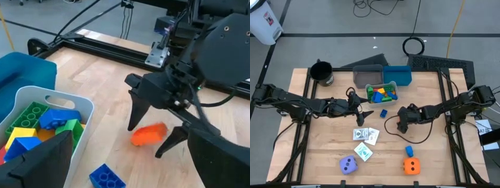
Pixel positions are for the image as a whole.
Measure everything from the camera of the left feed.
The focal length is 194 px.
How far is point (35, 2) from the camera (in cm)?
384.6
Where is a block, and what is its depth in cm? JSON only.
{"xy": [149, 134], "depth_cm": 34.3}
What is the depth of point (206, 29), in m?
0.240
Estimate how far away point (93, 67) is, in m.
0.565
